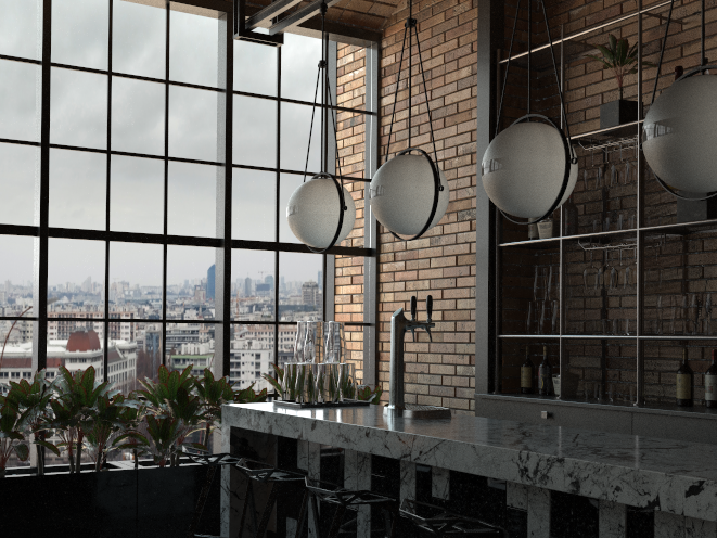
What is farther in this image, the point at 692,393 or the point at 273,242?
the point at 273,242

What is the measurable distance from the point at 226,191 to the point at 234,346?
105cm

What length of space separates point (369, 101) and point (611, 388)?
3007 mm

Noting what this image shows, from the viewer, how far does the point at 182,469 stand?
568cm

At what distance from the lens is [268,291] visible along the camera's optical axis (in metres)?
6.71

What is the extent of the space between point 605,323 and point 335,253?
7.43ft

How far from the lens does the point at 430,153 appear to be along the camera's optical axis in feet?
22.0

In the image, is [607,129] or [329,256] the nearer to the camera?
[607,129]

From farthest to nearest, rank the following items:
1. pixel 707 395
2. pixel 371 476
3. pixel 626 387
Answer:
1. pixel 626 387
2. pixel 707 395
3. pixel 371 476

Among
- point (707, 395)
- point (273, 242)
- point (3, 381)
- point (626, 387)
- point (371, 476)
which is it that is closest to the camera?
point (371, 476)

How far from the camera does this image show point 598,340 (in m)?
5.82

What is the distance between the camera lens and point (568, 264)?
240 inches

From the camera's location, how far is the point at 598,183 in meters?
5.52

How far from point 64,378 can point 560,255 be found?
10.3 ft

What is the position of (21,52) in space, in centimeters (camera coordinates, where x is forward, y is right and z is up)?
(589, -206, 132)

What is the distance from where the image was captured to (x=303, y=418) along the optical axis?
4.08 m

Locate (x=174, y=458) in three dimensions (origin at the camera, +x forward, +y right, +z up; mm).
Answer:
(5825, -1133, -1162)

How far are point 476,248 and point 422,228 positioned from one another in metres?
2.20

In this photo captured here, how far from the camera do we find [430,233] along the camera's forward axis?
261 inches

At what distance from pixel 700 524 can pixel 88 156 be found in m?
4.56

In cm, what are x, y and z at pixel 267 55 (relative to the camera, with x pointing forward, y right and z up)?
(681, -64, 149)

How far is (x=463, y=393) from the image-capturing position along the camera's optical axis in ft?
20.4

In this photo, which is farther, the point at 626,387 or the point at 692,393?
the point at 626,387
